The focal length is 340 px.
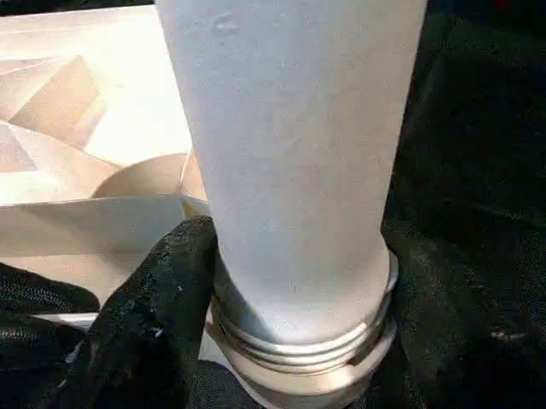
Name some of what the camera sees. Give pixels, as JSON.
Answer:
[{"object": "leg", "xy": [290, 153]}]

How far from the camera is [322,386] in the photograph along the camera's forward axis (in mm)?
81

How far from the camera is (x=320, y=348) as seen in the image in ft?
0.252
